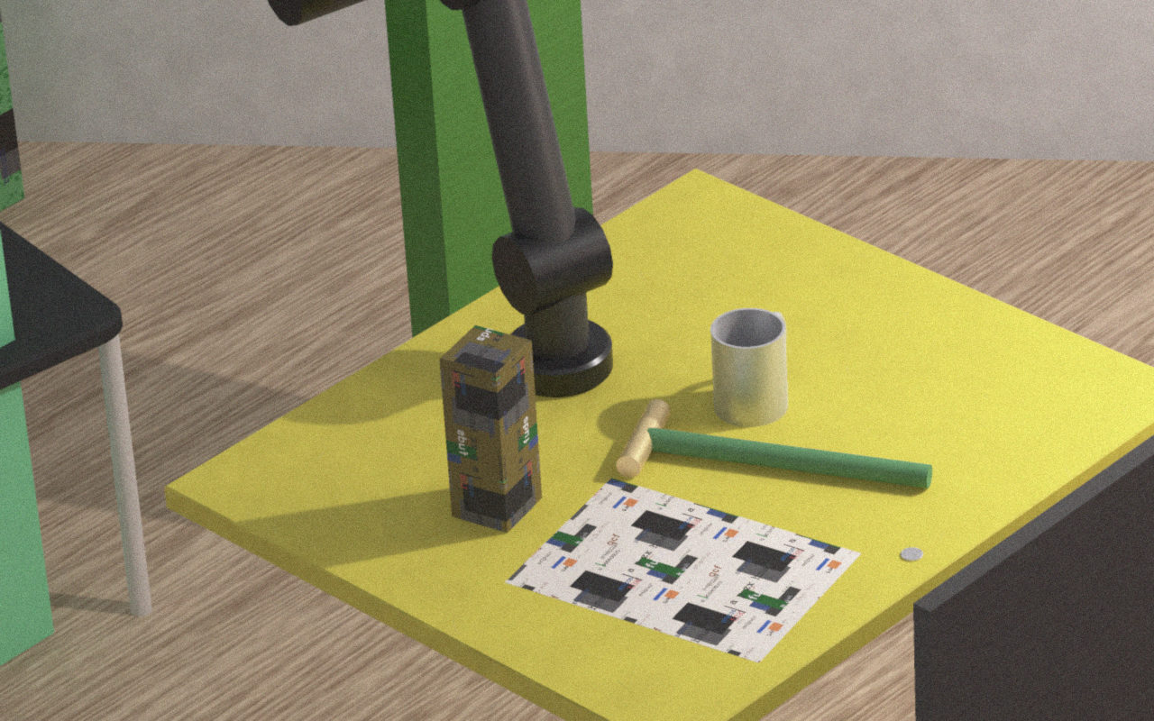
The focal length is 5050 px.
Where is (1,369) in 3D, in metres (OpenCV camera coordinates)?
(-0.716, 0.011, 6.281)

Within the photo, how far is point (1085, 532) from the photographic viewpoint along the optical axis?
462.8cm

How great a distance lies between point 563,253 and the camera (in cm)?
533.5

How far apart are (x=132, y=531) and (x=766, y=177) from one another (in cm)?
135.2

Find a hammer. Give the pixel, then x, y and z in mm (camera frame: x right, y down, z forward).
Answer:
(758, 453), at (189, 97, 5261)

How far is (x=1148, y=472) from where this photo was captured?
15.335 feet

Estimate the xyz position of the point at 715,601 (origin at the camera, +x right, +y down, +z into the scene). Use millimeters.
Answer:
(139, 243, 5079)

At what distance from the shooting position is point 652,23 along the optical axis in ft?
24.33

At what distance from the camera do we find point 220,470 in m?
5.32

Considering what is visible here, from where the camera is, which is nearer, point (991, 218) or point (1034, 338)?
point (1034, 338)

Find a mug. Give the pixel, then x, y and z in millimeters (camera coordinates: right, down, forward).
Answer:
(749, 367), at (181, 7, 5298)

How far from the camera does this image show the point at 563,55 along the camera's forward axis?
6.42 metres

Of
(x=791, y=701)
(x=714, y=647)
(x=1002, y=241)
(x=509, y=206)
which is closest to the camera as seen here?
(x=714, y=647)

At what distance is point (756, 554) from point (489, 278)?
4.571 feet

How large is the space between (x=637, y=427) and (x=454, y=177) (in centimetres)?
110.7

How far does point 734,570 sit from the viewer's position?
512.2 centimetres

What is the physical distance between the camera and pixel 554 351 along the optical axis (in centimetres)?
539.9

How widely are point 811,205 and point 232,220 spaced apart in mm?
853

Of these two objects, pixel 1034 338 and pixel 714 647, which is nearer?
pixel 714 647
